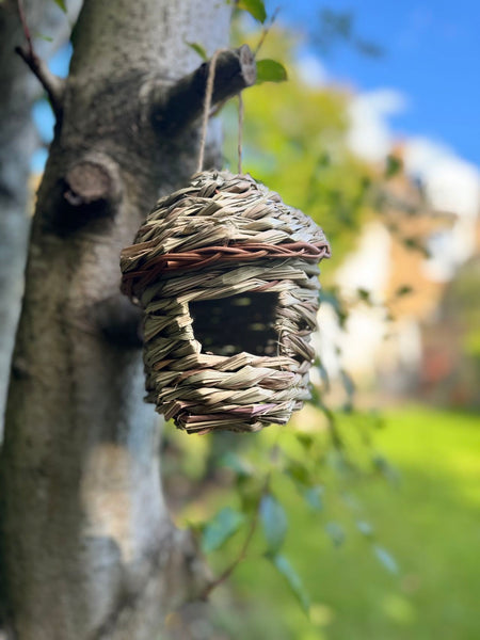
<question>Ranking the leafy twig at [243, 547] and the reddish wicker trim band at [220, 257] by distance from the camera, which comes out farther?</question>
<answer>The leafy twig</answer>
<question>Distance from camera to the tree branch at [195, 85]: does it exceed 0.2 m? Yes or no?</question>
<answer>Yes</answer>
